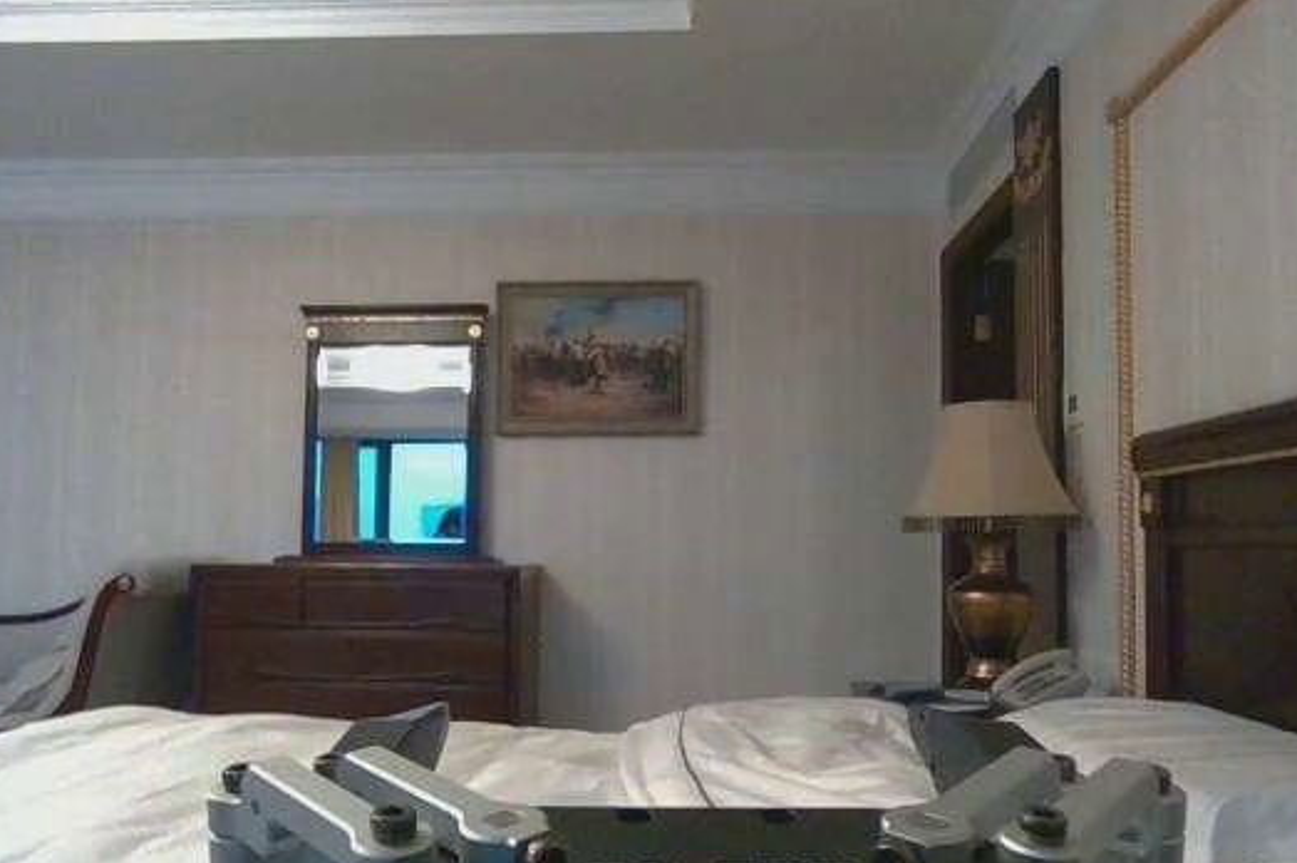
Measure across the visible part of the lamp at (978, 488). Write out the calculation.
Real size ≈ 58.2 cm
Edge pixels: (947, 405), (1028, 623)
Size in pixels = √((1028 − 947)² + (623 − 405)²) = 233 px
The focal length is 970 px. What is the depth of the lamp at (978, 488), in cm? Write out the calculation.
Distance = focal length × real size ÷ size in pixels = 970 × 58.2 ÷ 233 = 242.3 cm
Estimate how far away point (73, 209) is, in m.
3.919
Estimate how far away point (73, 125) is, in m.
3.555
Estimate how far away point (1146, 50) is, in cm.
209.7
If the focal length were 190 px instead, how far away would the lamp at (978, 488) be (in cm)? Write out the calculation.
Distance = focal length × real size ÷ size in pixels = 190 × 58.2 ÷ 233 = 47.5 cm
